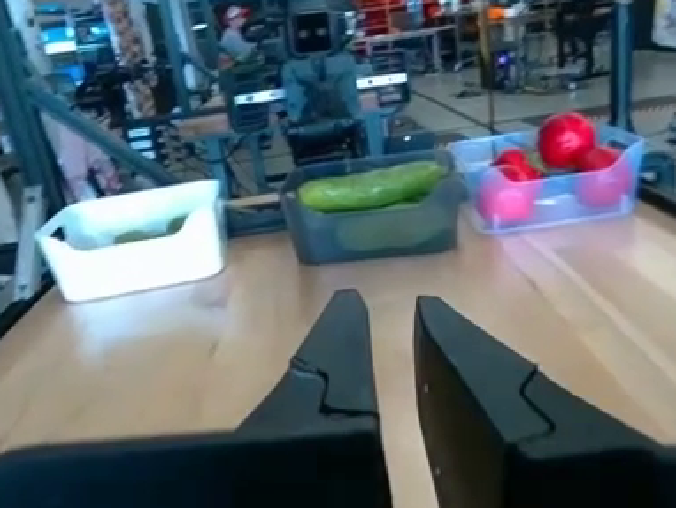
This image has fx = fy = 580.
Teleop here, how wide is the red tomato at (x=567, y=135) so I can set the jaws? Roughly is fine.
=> 7 cm
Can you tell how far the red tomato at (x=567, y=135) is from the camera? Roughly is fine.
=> 68 cm
